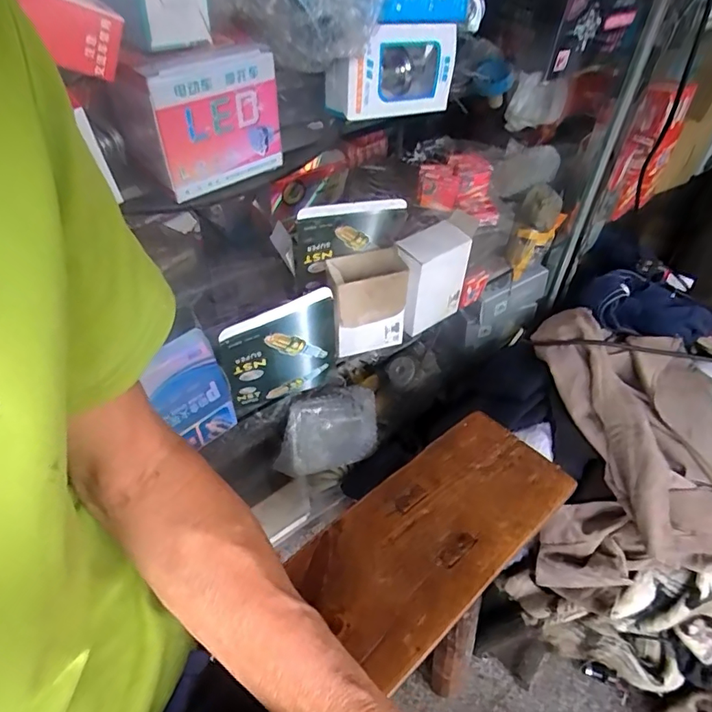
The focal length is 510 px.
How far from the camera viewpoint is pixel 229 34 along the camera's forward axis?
354 millimetres

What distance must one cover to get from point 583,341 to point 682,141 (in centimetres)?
58.1

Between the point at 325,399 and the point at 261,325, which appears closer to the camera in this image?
the point at 261,325

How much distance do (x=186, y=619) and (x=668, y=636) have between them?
0.729 m

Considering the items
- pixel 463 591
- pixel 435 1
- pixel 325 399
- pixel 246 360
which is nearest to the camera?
pixel 435 1

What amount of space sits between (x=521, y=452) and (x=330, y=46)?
1.475 ft

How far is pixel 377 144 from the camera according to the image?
92.2 cm

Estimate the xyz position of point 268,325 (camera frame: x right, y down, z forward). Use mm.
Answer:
(-89, -31, 520)

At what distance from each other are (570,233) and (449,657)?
0.681 meters

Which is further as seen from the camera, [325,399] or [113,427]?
[325,399]

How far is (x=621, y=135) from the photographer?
77.5 centimetres

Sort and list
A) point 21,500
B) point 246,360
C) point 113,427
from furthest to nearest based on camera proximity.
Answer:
point 246,360
point 113,427
point 21,500

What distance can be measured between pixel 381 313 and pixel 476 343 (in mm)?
360

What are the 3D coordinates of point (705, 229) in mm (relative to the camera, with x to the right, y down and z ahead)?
(745, -269, 1084)

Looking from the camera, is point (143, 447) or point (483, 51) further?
point (483, 51)

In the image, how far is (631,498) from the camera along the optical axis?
685 mm

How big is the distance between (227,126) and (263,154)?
0.040m

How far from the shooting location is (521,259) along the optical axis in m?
0.804

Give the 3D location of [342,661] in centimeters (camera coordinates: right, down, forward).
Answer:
(-0.7, 15.3, 25.6)

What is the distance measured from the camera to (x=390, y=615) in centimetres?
46.5

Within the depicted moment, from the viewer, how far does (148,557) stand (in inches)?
11.50

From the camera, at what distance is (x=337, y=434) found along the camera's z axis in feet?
2.624

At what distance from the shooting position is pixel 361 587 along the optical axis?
19.03 inches
